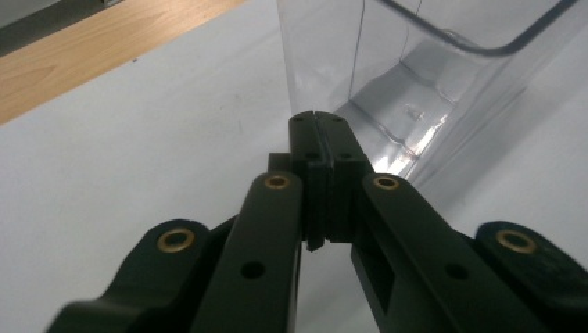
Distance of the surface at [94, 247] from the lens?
0.141 meters
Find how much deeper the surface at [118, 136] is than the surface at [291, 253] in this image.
0.110 meters
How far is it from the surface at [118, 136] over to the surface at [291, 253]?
0.152 meters
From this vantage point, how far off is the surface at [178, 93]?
0.178 meters
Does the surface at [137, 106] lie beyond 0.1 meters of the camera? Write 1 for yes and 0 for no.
1
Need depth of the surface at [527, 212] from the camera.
0.131 meters
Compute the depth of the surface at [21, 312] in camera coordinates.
0.131 meters
